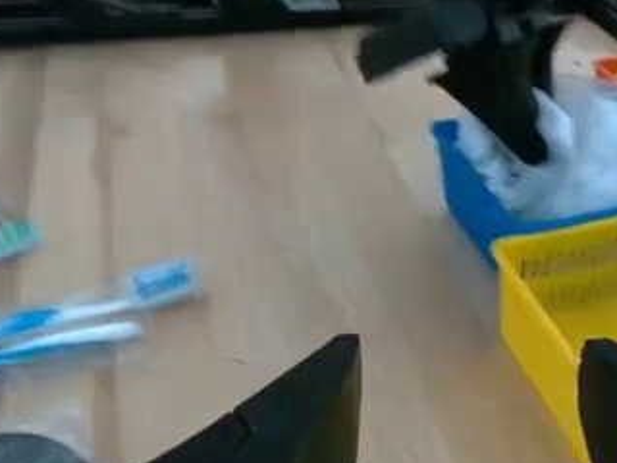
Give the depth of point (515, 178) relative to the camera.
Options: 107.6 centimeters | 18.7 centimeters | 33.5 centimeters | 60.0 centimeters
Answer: 33.5 centimeters
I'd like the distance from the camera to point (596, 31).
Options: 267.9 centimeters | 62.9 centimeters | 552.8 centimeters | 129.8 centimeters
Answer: 62.9 centimeters
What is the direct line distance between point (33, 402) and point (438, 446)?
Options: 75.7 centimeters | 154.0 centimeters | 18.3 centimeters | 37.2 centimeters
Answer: 18.3 centimeters
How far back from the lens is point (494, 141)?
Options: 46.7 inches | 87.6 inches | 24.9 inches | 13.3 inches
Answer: 13.3 inches
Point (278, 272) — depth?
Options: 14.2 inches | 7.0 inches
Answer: 14.2 inches
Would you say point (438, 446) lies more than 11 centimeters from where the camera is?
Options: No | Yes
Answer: Yes
